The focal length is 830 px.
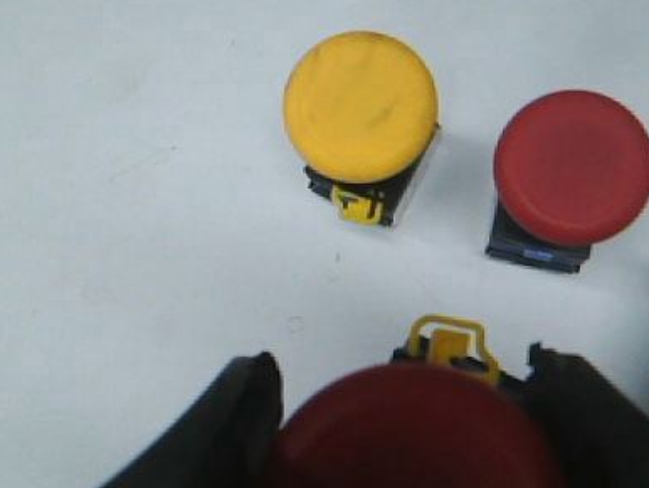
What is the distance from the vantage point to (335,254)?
27.5 centimetres

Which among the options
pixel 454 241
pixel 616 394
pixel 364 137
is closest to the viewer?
pixel 616 394

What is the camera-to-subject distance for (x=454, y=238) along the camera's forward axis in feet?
0.889

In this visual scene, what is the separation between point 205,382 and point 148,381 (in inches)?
0.73

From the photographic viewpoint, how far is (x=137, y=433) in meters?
0.276

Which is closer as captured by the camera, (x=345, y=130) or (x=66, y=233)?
(x=345, y=130)

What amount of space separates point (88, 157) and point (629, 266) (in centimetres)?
18.4

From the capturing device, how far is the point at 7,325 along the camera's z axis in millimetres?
285

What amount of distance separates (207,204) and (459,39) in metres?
0.102

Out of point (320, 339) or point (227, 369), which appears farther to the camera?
point (320, 339)

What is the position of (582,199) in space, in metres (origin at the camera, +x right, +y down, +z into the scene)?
(0.061, -0.011, 0.193)

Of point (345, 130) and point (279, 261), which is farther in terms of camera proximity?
point (279, 261)

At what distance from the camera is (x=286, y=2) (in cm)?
28.9

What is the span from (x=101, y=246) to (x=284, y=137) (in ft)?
0.233

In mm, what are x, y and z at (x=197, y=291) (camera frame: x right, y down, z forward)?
(-42, 16, 279)

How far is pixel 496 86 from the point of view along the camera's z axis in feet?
0.905

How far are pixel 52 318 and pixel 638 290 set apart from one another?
0.628 feet

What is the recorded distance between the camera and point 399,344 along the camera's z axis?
0.269m

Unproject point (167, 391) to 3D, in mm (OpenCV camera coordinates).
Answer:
(-50, 48, 276)

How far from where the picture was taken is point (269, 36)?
0.947 feet

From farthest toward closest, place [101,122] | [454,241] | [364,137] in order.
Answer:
1. [101,122]
2. [454,241]
3. [364,137]

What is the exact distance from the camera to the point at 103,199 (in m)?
0.288
